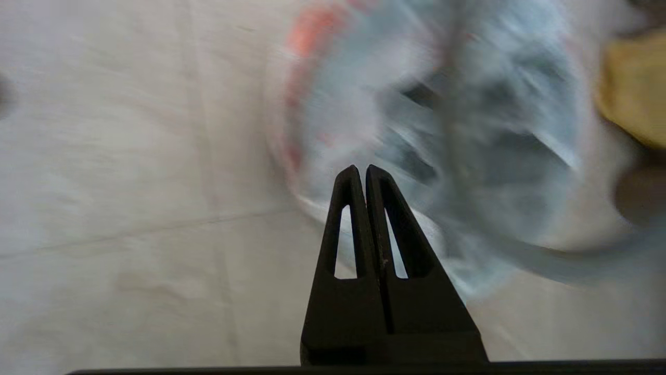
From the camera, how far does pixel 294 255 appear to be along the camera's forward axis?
1.698 ft

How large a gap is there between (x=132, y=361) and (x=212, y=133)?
0.33 metres

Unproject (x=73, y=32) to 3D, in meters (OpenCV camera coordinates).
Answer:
(-0.308, -0.190, 0.403)

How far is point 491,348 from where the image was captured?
676 millimetres

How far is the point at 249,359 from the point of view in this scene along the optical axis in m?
0.51

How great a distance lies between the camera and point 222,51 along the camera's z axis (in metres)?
0.46

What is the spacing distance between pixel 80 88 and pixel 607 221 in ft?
3.42

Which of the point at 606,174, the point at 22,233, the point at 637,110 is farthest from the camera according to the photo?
the point at 606,174

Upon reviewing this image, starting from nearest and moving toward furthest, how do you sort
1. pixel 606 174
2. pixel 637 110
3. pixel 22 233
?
pixel 22 233, pixel 637 110, pixel 606 174

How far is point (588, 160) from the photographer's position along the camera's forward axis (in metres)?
0.72

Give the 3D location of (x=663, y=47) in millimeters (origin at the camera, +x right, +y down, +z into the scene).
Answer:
(580, -252, 587)

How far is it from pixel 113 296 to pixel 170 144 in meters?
0.21

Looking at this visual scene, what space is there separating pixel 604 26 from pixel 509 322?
639 millimetres

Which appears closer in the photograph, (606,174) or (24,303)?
(24,303)

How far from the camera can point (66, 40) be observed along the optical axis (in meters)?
0.40

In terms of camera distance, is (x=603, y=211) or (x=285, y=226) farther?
(x=603, y=211)

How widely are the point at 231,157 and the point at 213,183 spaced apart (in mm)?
43

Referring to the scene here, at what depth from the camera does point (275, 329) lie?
1.712ft

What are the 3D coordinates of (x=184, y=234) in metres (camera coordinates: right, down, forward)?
(-0.200, 0.059, 0.460)

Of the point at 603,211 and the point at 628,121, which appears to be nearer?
the point at 628,121

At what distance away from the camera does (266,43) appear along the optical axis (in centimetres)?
47.3

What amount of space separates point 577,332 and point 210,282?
32.25 inches

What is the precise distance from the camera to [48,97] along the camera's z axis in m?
0.40
